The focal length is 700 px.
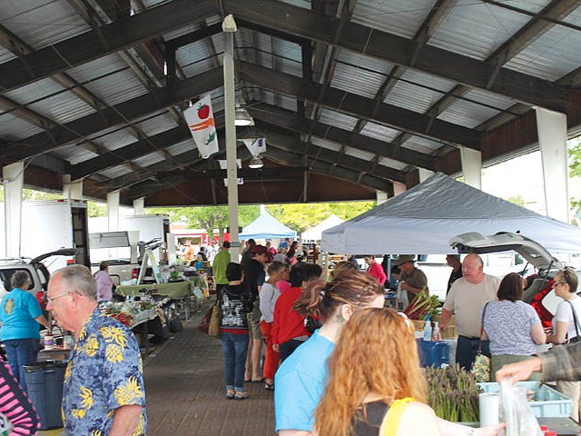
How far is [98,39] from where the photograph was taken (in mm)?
12865

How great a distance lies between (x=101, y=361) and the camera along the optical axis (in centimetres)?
319

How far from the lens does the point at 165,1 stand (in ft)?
44.0

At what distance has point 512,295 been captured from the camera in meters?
5.76

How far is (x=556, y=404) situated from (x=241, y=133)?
80.7 ft

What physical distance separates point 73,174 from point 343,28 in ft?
46.9

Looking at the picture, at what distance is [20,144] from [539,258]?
14.7 metres

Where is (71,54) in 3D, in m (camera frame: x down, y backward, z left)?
(-3.01, -12.92, 4.05)

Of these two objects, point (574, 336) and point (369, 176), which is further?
point (369, 176)

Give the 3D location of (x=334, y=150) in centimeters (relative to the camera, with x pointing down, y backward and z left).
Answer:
(-263, -2727, -171)

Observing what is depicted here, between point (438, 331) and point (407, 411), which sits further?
point (438, 331)

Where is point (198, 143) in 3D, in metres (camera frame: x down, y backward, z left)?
(-1.60, -15.01, 1.97)

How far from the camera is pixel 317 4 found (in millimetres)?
12925

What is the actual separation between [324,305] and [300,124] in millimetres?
20346

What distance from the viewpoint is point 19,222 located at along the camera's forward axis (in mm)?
17060

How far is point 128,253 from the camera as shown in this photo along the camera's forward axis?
925 inches

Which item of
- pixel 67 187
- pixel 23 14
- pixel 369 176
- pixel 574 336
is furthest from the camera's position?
pixel 369 176

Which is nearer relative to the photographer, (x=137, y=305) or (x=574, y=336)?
(x=574, y=336)

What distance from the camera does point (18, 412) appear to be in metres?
3.20

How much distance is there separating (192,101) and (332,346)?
1822cm

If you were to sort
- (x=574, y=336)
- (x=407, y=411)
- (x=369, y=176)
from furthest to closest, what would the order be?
(x=369, y=176)
(x=574, y=336)
(x=407, y=411)

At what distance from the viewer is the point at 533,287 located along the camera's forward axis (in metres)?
7.36

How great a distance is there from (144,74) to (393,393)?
15797 mm
